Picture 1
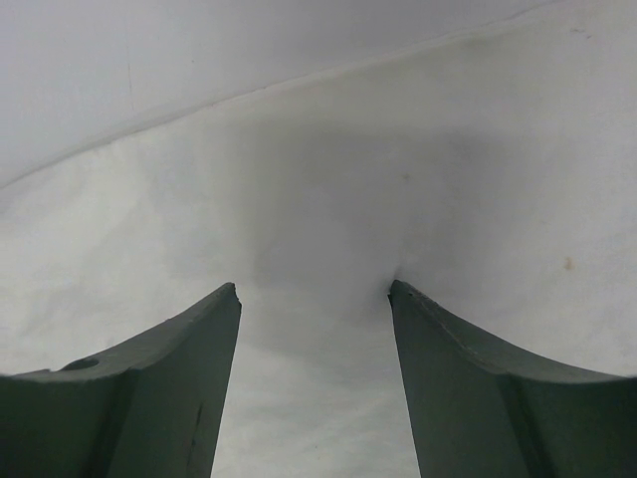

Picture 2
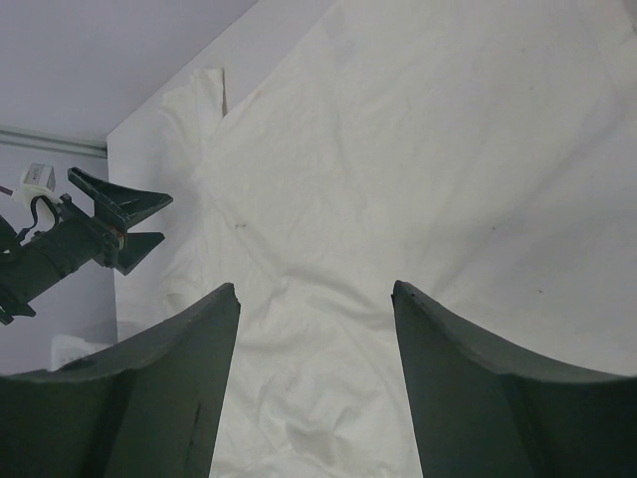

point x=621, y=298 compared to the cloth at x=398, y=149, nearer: point x=621, y=298
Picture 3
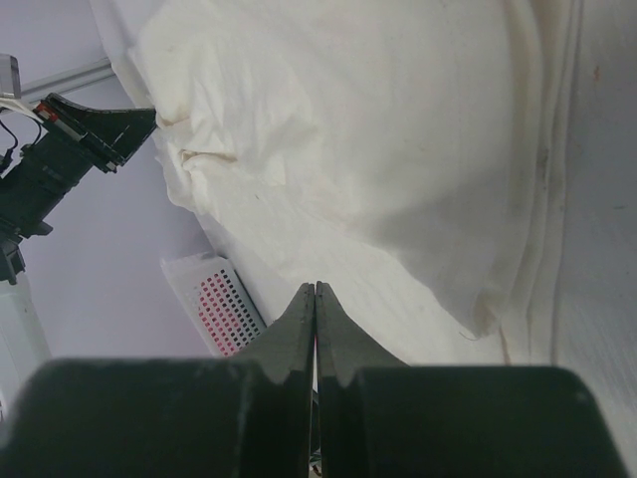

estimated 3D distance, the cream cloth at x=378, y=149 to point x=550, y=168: 6.4cm
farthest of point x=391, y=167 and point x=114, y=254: point x=114, y=254
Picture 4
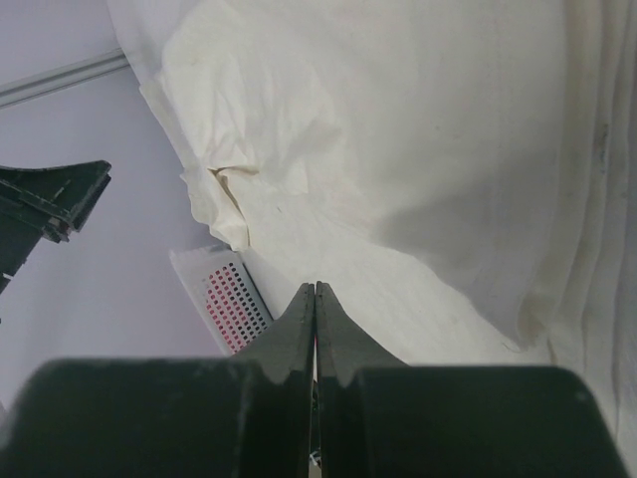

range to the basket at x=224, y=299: 66.6cm
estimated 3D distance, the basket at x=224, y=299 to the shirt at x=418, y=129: 59.0cm
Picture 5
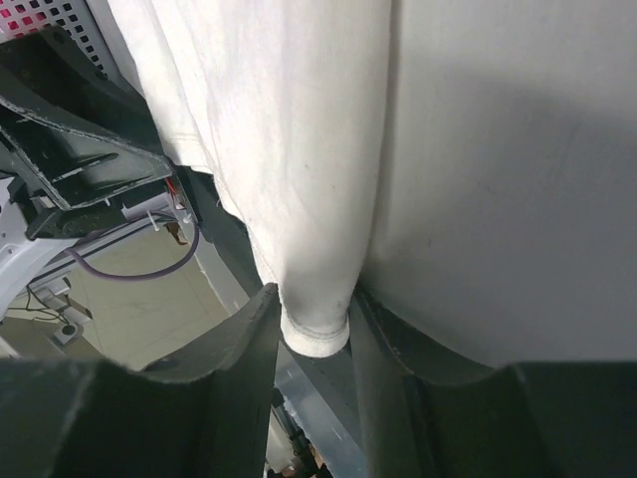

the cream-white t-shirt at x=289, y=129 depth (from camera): 11.6cm
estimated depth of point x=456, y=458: 5.1cm
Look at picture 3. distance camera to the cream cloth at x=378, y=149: 14.4cm
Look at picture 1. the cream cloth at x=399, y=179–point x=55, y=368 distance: 21.8cm
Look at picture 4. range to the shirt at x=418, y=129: 12.4cm
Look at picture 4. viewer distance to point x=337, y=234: 23.1cm
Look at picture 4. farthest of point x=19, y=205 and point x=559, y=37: point x=19, y=205
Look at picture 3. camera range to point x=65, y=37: 65.7cm
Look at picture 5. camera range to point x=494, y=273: 7.5cm
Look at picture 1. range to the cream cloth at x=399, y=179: 13.9cm
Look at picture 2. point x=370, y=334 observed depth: 37.5cm
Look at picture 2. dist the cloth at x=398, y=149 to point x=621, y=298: 20.4cm
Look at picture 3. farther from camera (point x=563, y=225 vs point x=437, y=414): point x=563, y=225
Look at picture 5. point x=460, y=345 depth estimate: 9.9cm
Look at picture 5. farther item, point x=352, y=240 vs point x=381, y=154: point x=352, y=240
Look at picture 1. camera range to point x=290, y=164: 14.9cm
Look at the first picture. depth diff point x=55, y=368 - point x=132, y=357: 14.1cm
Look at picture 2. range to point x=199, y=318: 10.3cm
